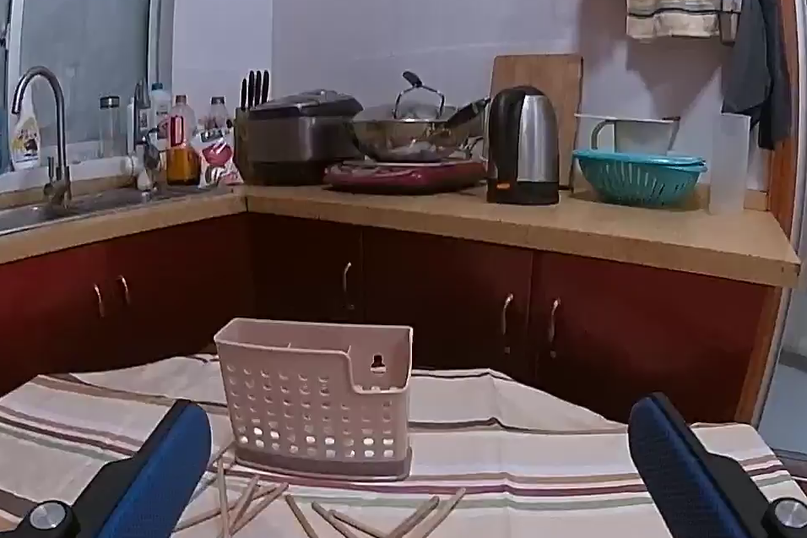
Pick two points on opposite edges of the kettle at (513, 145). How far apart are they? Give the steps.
Physical size ≈ 14.2 cm
Edge pixels: (486, 145), (558, 145)
Apparent size = 558 − 486 = 72 px
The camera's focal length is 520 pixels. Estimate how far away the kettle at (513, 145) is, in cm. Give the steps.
Depth = focal length × physical size ÷ apparent size = 520 × 14.2 ÷ 72 = 102.6 cm
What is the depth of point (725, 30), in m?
0.96
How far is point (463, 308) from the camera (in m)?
0.91
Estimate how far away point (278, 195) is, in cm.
114.6
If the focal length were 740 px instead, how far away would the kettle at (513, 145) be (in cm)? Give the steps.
Depth = focal length × physical size ÷ apparent size = 740 × 14.2 ÷ 72 = 145.9 cm
